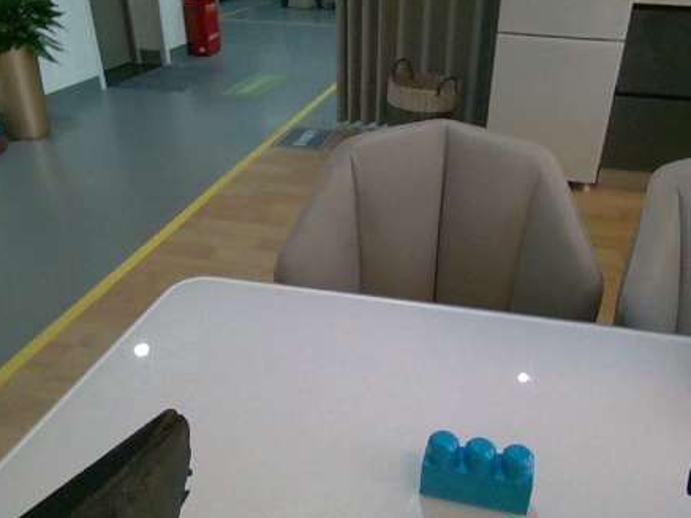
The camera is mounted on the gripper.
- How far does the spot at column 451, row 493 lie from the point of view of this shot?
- 524 mm
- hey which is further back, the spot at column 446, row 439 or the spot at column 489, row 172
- the spot at column 489, row 172
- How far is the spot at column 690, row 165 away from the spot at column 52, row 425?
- 858 mm
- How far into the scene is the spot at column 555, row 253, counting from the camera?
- 851 mm
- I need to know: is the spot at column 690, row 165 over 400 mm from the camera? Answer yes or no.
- yes
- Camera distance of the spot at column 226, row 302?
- 865 mm
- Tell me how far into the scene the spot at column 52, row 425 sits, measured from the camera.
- 636 mm
